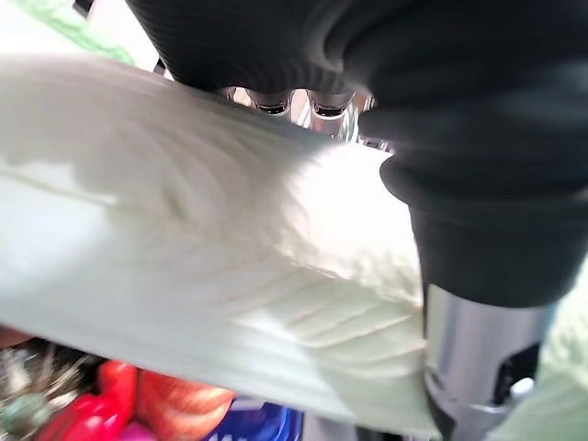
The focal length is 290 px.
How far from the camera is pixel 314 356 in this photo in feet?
0.31

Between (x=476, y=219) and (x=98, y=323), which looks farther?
(x=98, y=323)

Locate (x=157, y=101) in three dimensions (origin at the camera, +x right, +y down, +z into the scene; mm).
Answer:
(-53, -51, 108)

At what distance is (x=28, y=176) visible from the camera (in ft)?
0.33

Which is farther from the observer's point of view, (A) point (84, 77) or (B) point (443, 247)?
(A) point (84, 77)

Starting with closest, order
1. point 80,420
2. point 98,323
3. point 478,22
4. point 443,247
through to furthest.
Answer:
point 478,22 < point 443,247 < point 98,323 < point 80,420

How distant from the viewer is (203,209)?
0.10m

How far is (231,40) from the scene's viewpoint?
0.07 metres

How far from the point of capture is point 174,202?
102 mm

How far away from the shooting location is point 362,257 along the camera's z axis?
105 mm

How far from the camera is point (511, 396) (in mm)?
71

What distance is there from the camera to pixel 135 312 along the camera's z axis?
9.5 cm

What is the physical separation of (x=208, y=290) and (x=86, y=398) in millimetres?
350

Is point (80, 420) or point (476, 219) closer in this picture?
point (476, 219)

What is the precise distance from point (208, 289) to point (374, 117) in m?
0.07

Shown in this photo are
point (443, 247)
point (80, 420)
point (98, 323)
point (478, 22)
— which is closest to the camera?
point (478, 22)

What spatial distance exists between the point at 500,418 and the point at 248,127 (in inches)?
4.79

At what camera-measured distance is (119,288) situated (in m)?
0.10

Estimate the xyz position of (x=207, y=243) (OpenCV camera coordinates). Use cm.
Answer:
(-3.3, 0.2, 10.1)

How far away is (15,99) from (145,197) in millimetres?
65

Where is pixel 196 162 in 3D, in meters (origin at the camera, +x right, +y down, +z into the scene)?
(-0.038, -0.028, 0.105)

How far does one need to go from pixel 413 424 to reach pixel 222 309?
2.83 inches

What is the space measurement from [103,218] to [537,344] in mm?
131
